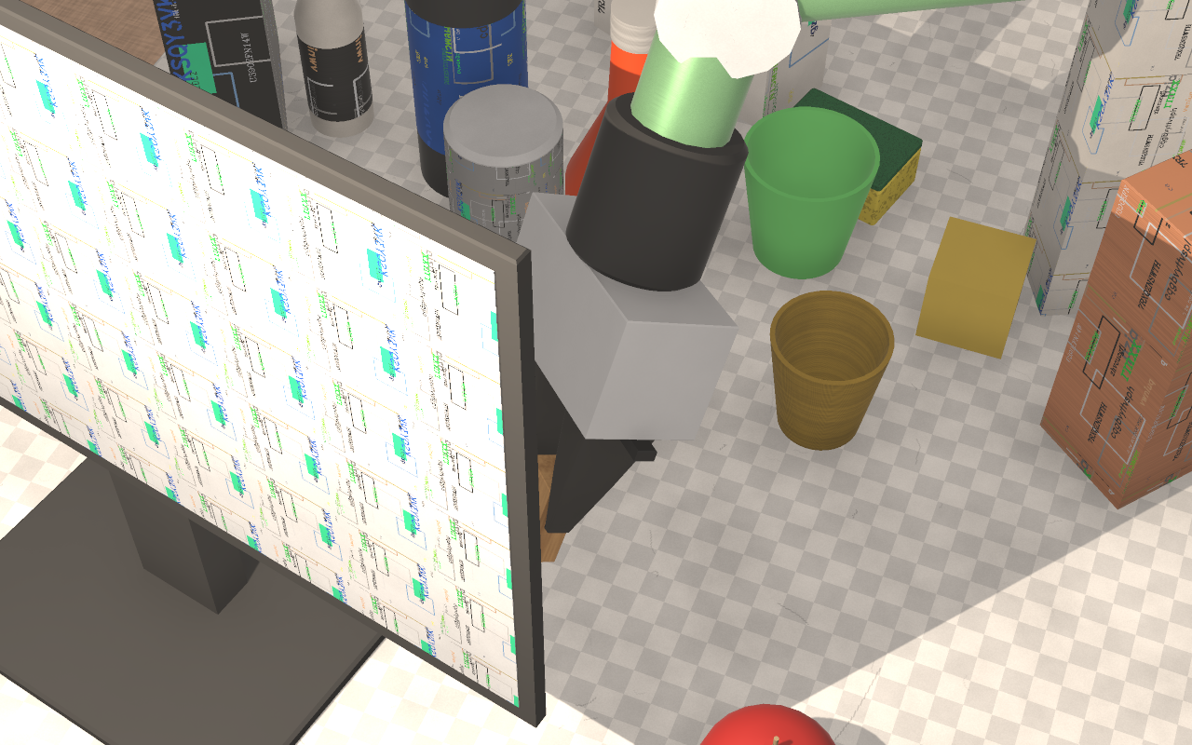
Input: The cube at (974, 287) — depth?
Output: around 105.6 centimeters
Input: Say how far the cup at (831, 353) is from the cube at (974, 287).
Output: around 9.6 centimeters
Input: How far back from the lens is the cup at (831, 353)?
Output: around 105.3 centimeters
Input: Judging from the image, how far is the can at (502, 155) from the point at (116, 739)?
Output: around 40.2 centimeters
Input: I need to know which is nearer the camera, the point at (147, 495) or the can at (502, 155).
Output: the point at (147, 495)
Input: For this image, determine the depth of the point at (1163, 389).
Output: around 93.4 centimeters
